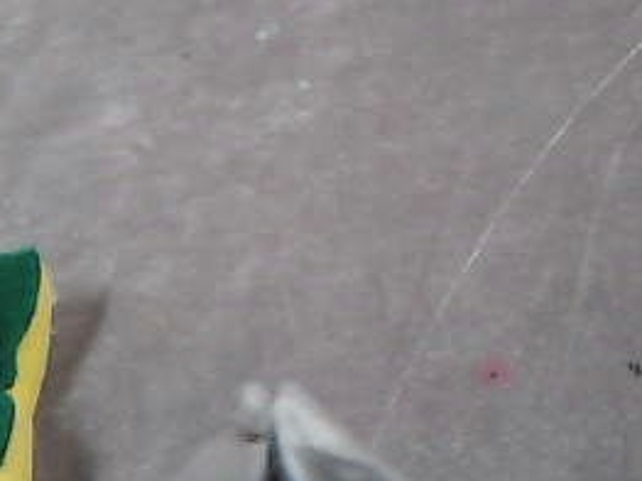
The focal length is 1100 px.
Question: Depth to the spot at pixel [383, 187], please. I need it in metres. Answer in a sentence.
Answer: The z-distance from the camera to the spot at pixel [383, 187] is 0.398m.

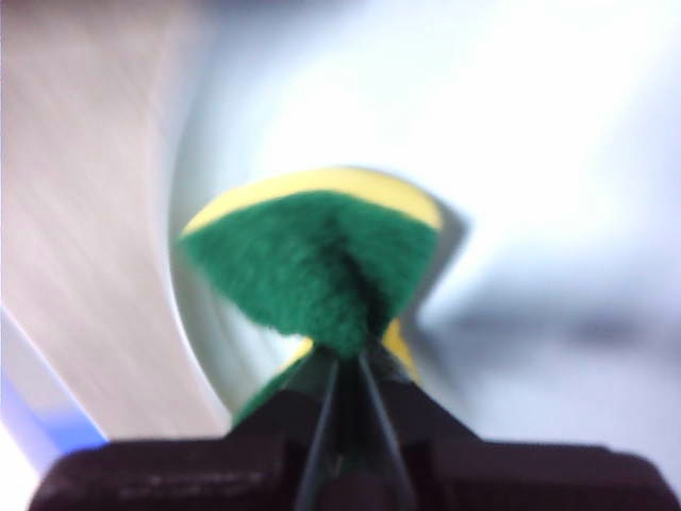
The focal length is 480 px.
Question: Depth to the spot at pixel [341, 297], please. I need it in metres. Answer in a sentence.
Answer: The z-distance from the camera to the spot at pixel [341, 297] is 0.142m.

